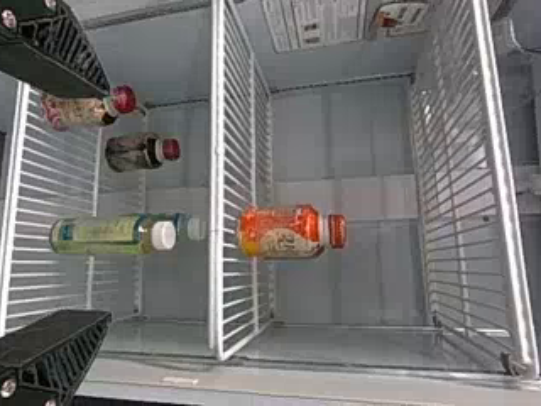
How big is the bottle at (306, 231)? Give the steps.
True size ≈ 13.0 cm
Edge pixels: (239, 231), (345, 231)
Size in pixels = 345 − 239 = 106 px
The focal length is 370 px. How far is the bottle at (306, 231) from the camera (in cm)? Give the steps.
Distance from the camera = focal length × true size / size in pixels = 370 × 13.0 / 106 = 45.4 cm
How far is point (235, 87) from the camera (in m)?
0.502
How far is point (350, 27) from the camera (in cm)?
56.2
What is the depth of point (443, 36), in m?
0.497
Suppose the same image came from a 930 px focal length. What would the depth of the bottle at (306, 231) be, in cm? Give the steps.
Distance from the camera = focal length × true size / size in pixels = 930 × 13.0 / 106 = 114.1 cm
